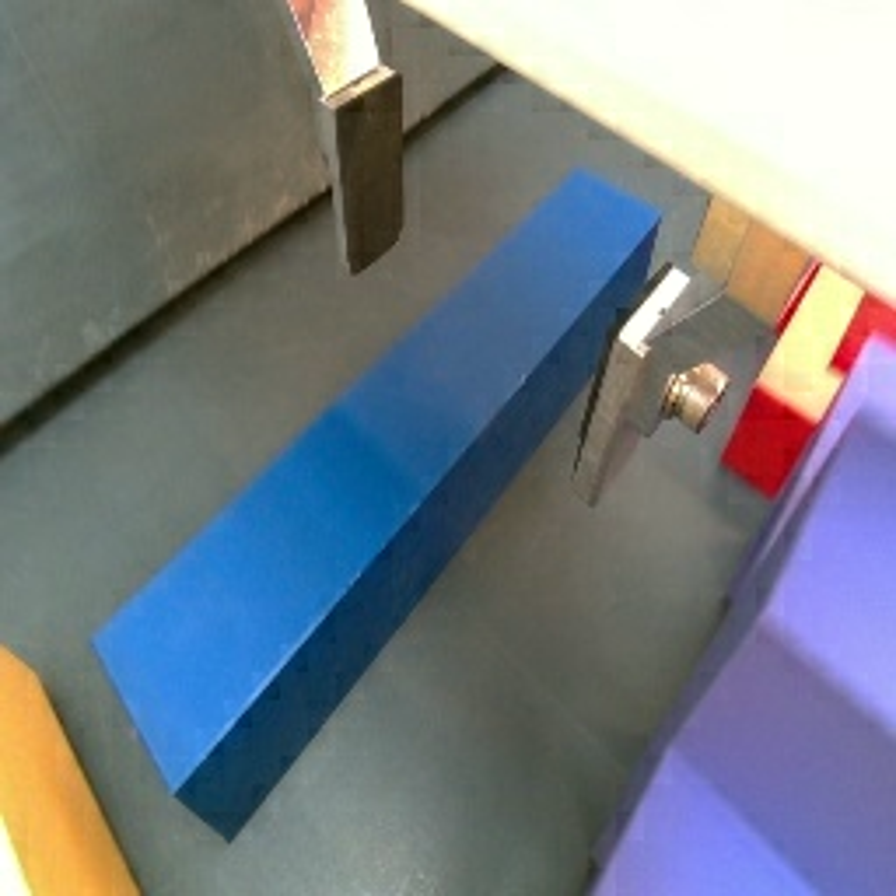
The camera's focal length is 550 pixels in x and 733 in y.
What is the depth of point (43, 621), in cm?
16.8
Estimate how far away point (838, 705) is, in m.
0.054
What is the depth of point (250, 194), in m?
0.241
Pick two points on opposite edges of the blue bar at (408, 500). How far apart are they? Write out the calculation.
True size ≈ 5.2 cm
Opposite edges: (314, 424), (461, 542)
Size in pixels = √((461 − 314)² + (542 − 424)²) = 189 px
